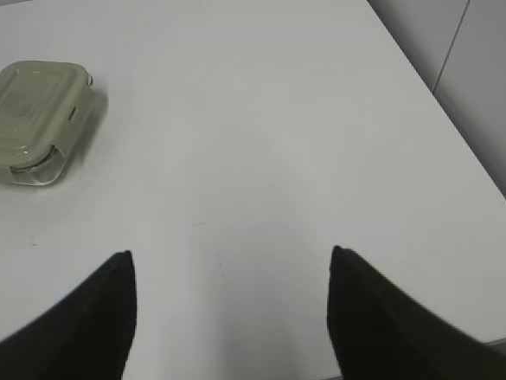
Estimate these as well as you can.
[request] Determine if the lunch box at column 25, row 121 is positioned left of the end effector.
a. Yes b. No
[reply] a
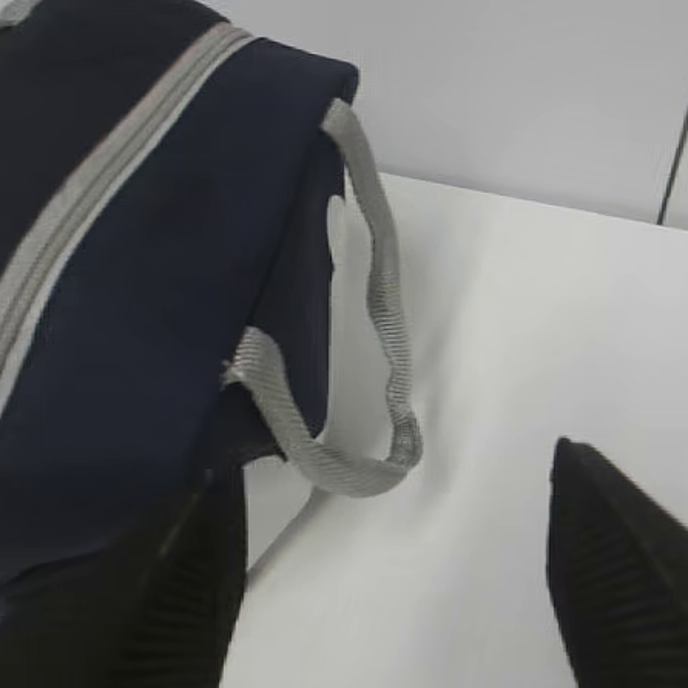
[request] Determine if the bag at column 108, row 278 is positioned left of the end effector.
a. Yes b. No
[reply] a
